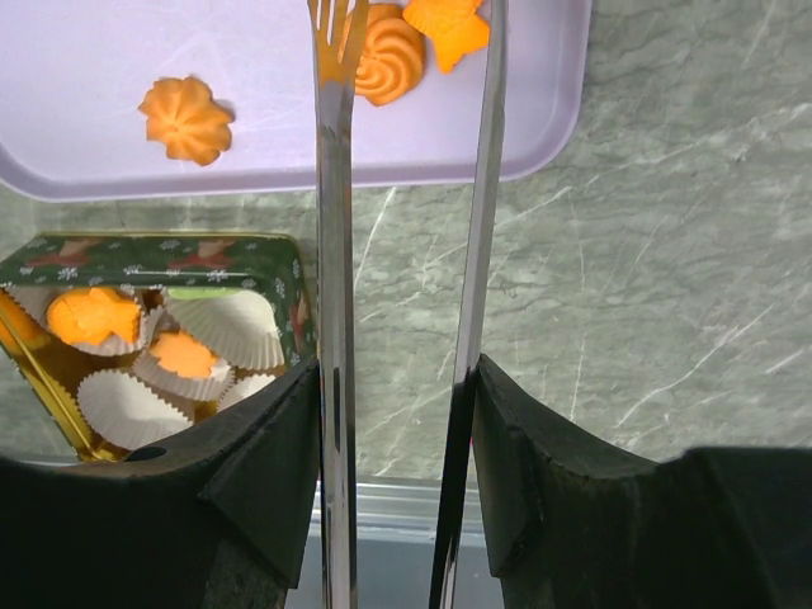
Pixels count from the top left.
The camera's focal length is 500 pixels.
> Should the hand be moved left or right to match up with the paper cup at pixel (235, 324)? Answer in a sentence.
The lateral correction needed for the paper cup at pixel (235, 324) is to the left.
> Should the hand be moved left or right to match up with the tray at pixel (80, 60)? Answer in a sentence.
The lateral correction needed for the tray at pixel (80, 60) is to the left.
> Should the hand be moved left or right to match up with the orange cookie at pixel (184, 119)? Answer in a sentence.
The lateral correction needed for the orange cookie at pixel (184, 119) is to the left.
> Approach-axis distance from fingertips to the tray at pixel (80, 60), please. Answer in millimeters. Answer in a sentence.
In the pointing direction, the distance still to close between the jaws and the tray at pixel (80, 60) is 157 millimeters.
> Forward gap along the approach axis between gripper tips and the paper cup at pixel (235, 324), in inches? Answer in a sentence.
Ignoring sideways offset, the paper cup at pixel (235, 324) is ahead of the fingertips along the gripper's axis by 4.3 inches.
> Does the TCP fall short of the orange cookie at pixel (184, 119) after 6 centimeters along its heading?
yes
